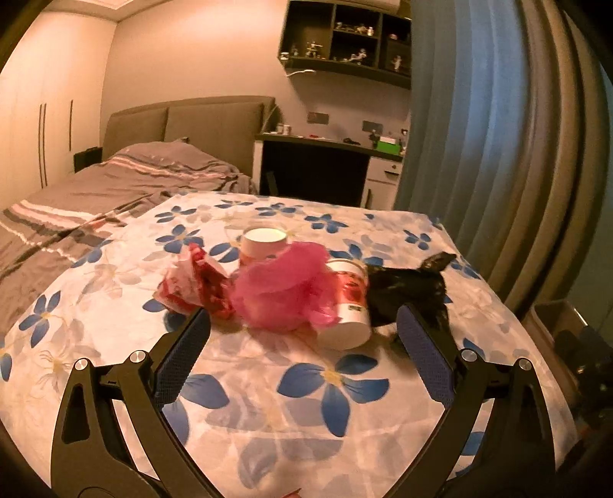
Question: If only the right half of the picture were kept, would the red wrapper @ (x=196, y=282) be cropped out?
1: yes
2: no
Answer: 1

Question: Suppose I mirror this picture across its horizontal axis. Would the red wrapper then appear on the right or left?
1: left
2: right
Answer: 1

